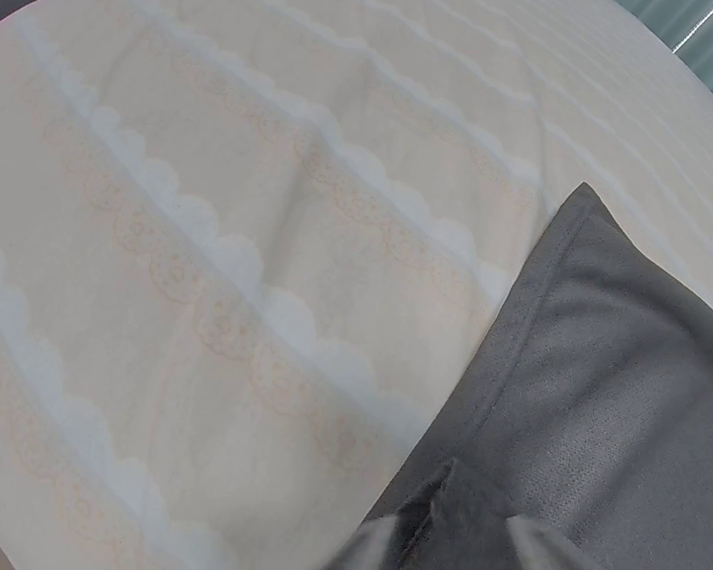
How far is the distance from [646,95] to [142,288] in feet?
1.870

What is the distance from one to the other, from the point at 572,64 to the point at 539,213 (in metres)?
0.274

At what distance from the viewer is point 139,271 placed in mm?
130

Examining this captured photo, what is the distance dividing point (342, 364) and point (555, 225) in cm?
13.3

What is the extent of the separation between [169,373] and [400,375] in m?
0.081

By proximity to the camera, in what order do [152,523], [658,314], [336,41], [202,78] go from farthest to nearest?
[336,41]
[202,78]
[658,314]
[152,523]

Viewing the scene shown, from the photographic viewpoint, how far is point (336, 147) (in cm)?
17.5

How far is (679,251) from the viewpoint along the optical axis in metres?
0.205

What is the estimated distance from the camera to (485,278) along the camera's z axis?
0.507 feet

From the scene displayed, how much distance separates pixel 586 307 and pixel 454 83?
176 mm

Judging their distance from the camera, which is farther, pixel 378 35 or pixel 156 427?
pixel 378 35

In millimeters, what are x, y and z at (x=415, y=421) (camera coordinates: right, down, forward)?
(20, 49, 121)

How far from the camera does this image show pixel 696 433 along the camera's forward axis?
13.0 cm

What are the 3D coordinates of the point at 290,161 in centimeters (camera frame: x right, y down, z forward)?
(-3.1, -5.6, 16.5)

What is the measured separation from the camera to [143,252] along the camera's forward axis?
0.134 m

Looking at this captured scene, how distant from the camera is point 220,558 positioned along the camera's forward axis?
91mm

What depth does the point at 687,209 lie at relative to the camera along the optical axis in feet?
0.786

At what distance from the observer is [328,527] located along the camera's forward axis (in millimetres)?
100

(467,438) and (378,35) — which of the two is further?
(378,35)

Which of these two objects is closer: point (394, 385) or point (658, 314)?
point (394, 385)

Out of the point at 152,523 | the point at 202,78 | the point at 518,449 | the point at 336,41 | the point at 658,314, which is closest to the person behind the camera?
the point at 152,523

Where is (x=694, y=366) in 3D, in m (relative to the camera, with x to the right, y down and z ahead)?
(0.204, 0.043, 0.149)

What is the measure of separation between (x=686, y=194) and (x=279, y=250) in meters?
0.371
